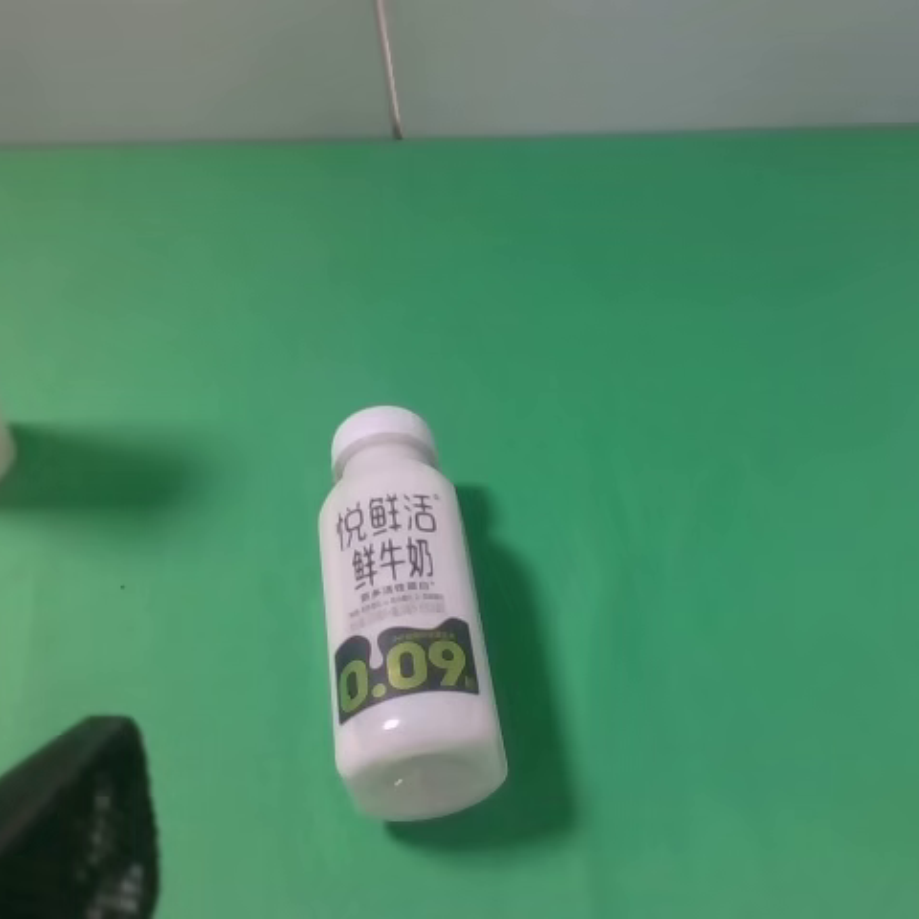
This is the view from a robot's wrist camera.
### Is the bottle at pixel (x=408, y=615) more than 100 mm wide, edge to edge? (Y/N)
N

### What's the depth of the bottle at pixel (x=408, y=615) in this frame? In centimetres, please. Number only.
37.1

